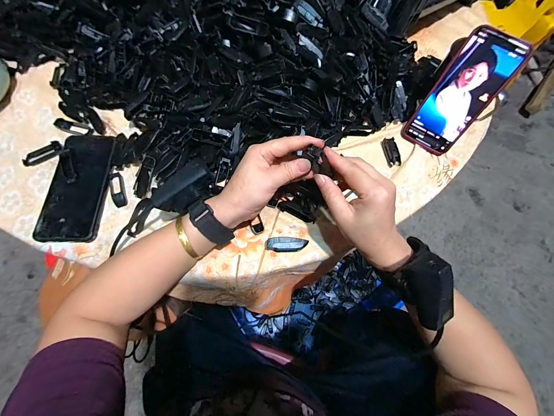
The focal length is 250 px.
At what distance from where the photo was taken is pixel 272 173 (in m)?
0.28

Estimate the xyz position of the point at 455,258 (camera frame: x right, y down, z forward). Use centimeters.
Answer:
(83.7, 23.4, 119.5)

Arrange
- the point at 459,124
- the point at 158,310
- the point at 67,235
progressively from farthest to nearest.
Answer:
1. the point at 158,310
2. the point at 459,124
3. the point at 67,235

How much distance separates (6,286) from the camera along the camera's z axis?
3.449 ft

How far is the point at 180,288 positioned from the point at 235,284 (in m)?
0.09

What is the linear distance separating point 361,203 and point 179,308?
1.312 ft

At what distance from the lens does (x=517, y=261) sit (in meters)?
1.21

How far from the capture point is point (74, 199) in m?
0.35

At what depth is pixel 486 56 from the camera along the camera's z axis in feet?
1.13

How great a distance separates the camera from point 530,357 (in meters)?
1.06

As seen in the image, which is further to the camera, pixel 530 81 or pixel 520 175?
pixel 530 81

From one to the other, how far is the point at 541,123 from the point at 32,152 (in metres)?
2.27

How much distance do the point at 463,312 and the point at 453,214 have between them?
1.18m

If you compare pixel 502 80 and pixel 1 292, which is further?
pixel 1 292

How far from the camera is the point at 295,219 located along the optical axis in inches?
14.23

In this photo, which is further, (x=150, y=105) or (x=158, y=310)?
(x=158, y=310)

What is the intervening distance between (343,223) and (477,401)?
0.23 meters

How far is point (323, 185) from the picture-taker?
0.930ft

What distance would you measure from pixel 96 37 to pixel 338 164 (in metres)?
0.48

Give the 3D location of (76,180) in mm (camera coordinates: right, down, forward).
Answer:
(-285, -39, 363)

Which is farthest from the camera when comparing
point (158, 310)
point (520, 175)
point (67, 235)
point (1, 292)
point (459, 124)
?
point (520, 175)

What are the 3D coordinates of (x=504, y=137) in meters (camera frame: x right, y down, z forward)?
(1.337, -0.416, 1.501)

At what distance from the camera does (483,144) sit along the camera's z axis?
1536 millimetres
